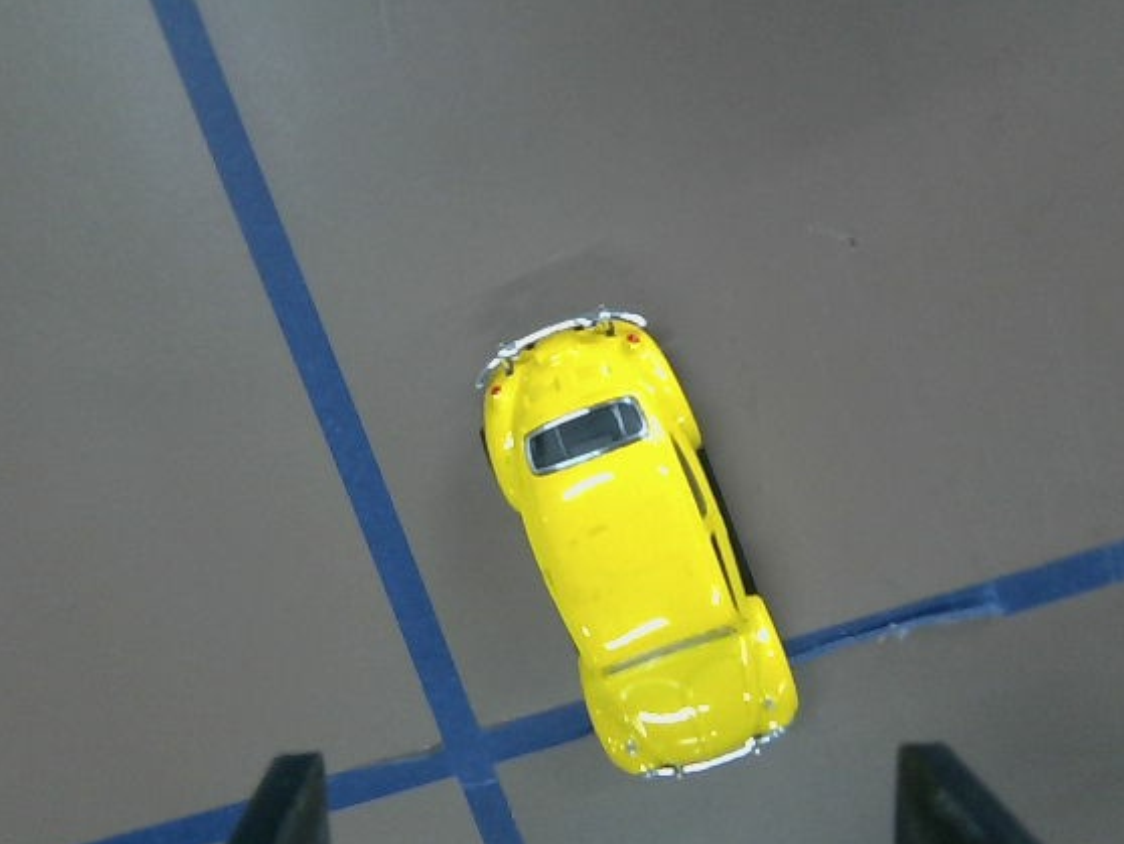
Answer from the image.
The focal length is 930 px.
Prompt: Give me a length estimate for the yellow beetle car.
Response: Roughly 0.105 m at its longest.

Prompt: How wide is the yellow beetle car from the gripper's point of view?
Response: Maybe 0.042 m.

